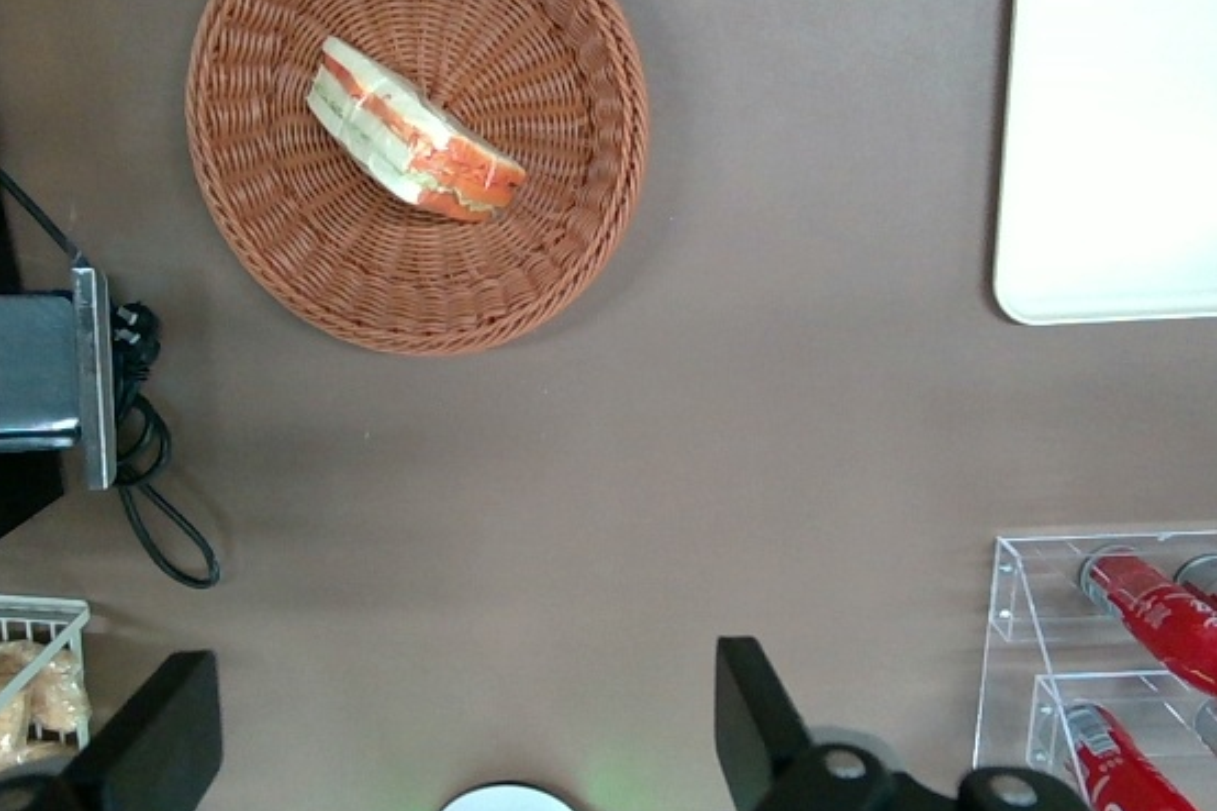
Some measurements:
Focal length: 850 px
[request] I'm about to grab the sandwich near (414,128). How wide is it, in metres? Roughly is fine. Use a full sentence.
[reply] The physical width of the sandwich near (414,128) comes out to 0.05 m.
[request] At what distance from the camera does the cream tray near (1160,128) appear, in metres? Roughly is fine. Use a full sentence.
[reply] Along the camera's viewing axis, the cream tray near (1160,128) is 0.59 m out.
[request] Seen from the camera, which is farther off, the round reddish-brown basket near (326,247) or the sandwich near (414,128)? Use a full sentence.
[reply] Depth comparison of the round reddish-brown basket near (326,247) and the sandwich near (414,128): the farther is the round reddish-brown basket.
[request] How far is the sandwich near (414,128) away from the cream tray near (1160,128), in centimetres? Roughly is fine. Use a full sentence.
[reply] Measured point to point, the sandwich near (414,128) and the cream tray near (1160,128) are 51 cm apart.
